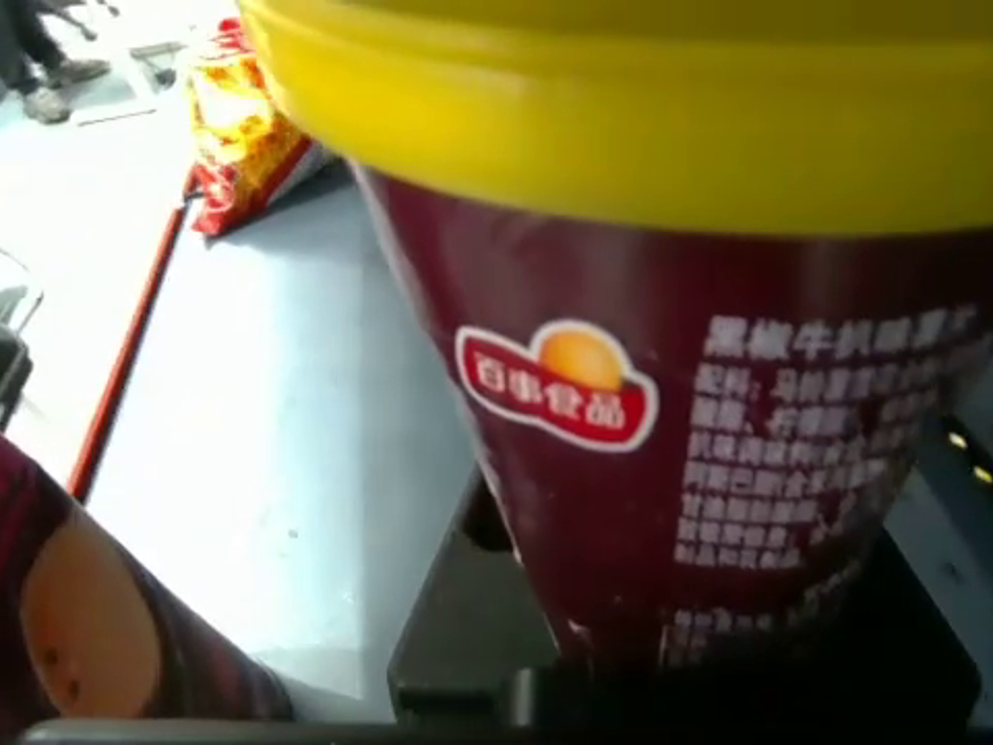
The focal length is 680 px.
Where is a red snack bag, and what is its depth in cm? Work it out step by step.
Pixel: (259, 156)
Edges: (186, 83), (270, 202)
Size in the image = √((270 - 186)² + (202 - 83)²) = 146 px
Real size ≈ 8.2 cm
Depth = focal length × real size / size in the image = 680 × 8.2 / 146 = 38.2 cm
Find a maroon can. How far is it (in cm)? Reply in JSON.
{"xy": [61, 634], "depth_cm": 13.7}
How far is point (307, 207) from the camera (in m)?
0.399
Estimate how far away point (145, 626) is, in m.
0.159
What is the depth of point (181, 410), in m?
0.301
